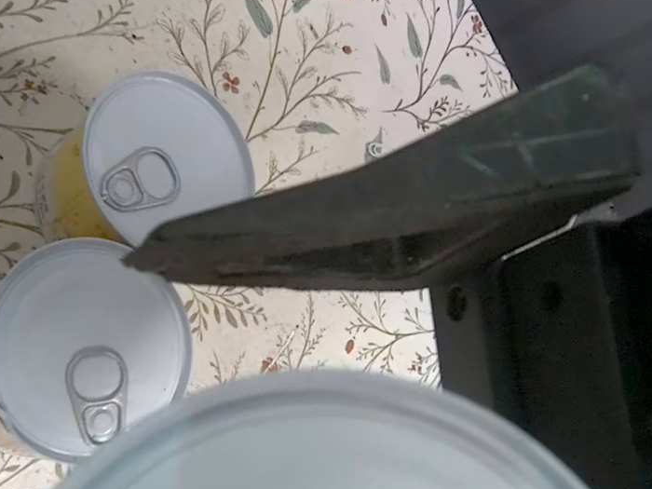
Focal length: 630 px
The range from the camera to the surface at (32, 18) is twenty-nine centimetres.
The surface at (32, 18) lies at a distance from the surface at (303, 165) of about sixteen centimetres.
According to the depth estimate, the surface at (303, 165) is thirty-eight centimetres from the camera.
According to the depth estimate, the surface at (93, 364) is twenty-two centimetres from the camera.
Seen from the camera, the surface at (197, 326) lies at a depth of thirty-one centimetres.
